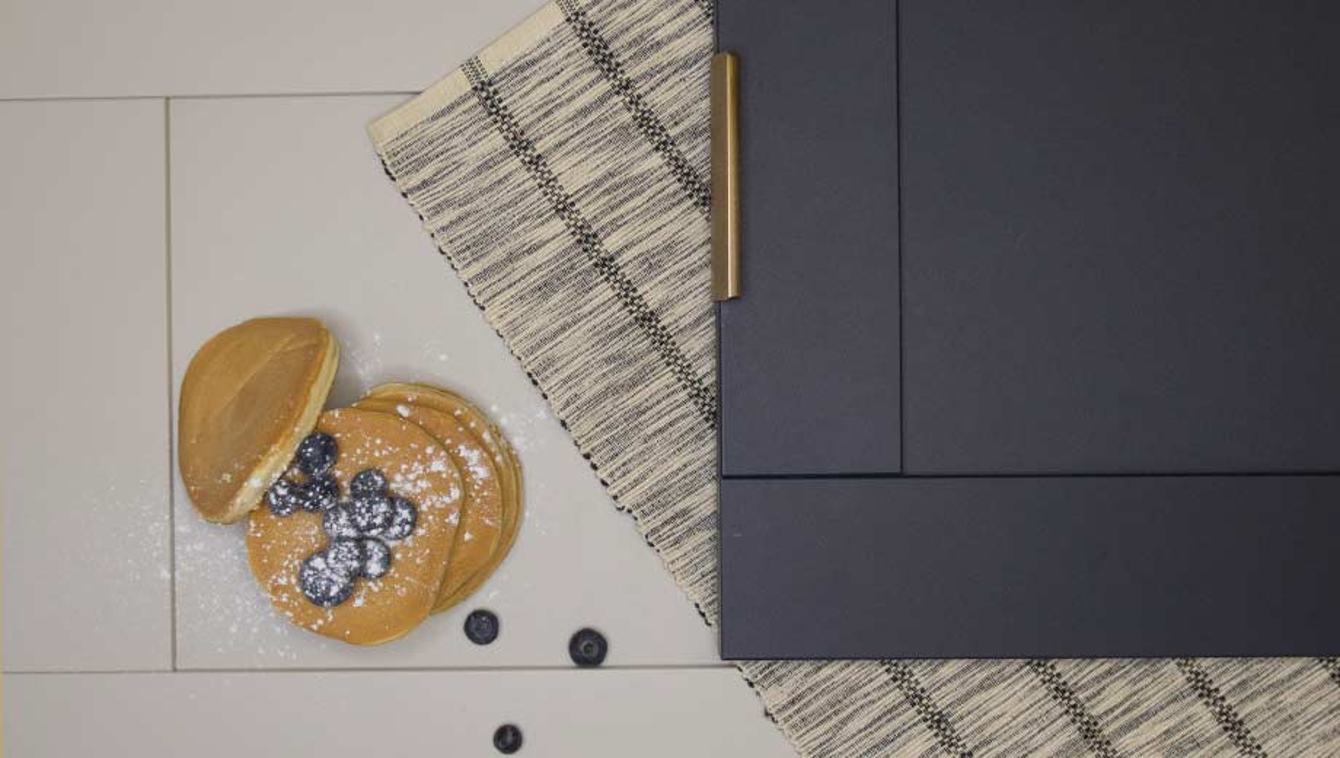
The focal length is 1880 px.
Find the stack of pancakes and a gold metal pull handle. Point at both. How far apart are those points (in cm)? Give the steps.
Stack of pancakes: at (379, 435), depth ≈ 76.9 cm
Gold metal pull handle: at (724, 178), depth ≈ 75.3 cm
Gap in the image plane ≈ 17.4 cm
Depth gap = 76.9 - 75.3 = 1.6 cm
Distance = √(gap in the image plane² + depth gap²) = √(17.4² + 1.6²) = 17.5 cm
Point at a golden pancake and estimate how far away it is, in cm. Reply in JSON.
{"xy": [407, 554], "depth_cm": 76.8}
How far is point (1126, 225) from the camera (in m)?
0.75
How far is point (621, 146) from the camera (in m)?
0.80
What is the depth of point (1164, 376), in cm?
75.2
